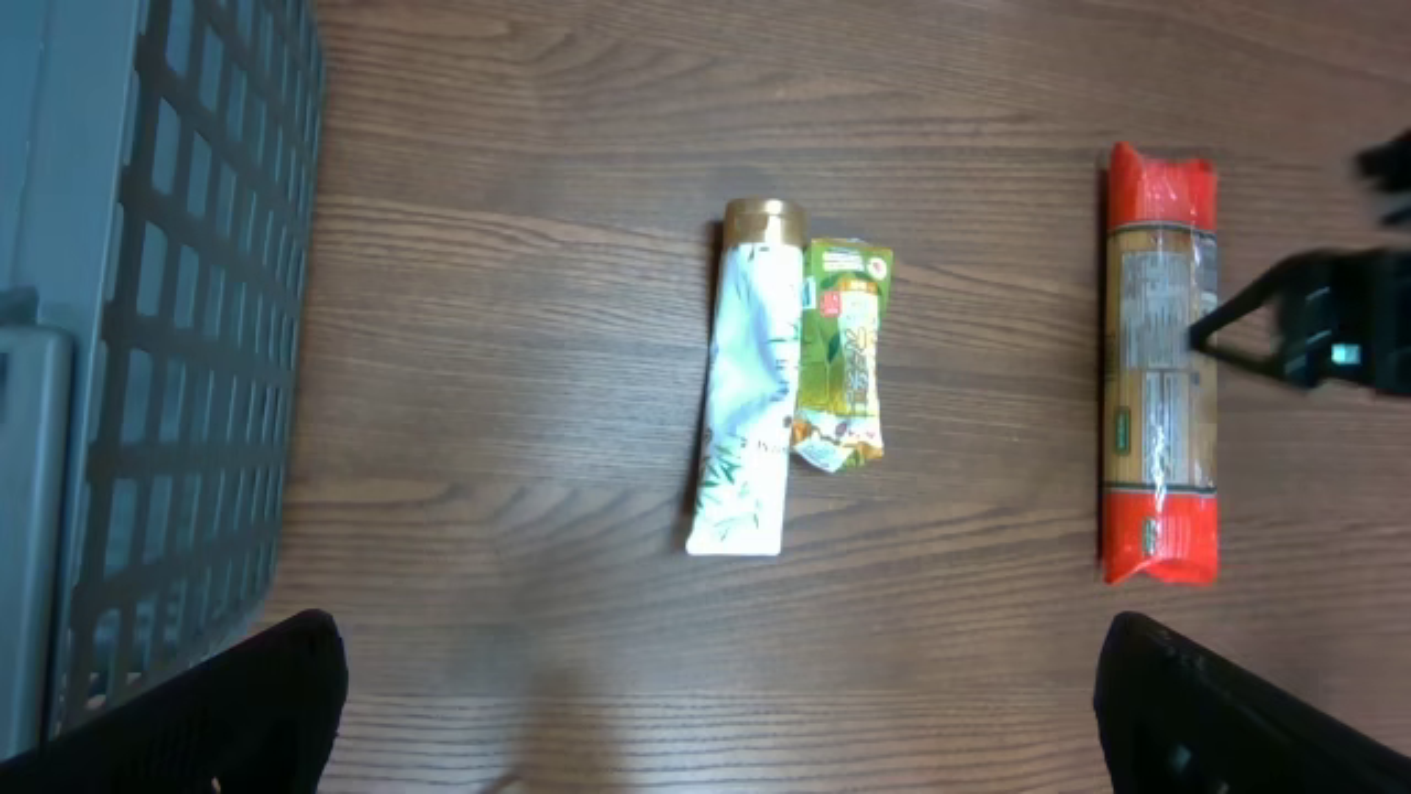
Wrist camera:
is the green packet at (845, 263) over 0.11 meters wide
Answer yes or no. No
